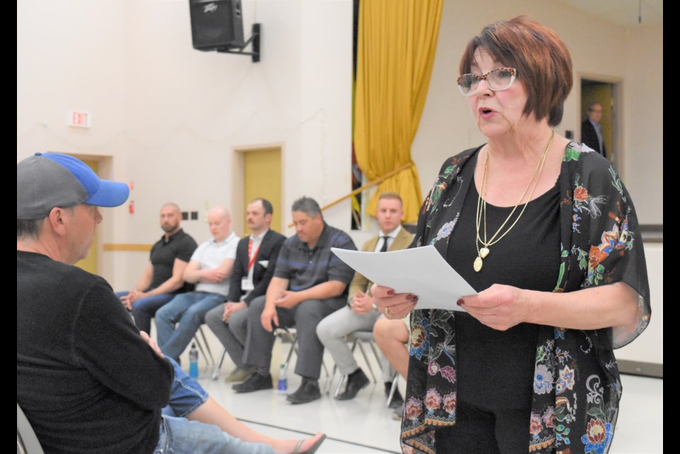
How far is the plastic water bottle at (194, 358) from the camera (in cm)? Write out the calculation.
Edges: (193, 342), (194, 378)
Actual size ≈ 29.2 cm
Size in pixels = √((194 - 193)² + (378 - 342)²) = 36 px
Focal length ≈ 710 px
Distance from the camera = focal length × actual size / size in pixels = 710 × 29.2 / 36 = 575.9 cm
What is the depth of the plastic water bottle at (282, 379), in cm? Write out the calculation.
Edges: (282, 363), (282, 393)
Actual size ≈ 22.6 cm
Size in pixels = 393 - 363 = 30 px
Distance from the camera = focal length × actual size / size in pixels = 710 × 22.6 / 30 = 534.9 cm
